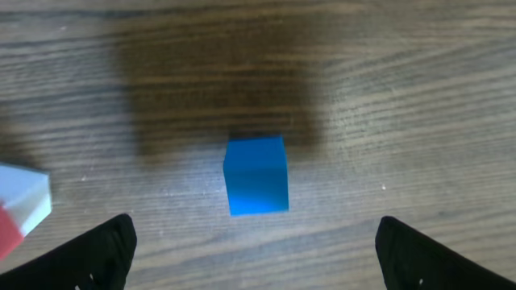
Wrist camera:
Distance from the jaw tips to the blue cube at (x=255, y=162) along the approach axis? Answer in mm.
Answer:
about 19 mm
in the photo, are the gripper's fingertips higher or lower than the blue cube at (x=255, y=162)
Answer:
lower
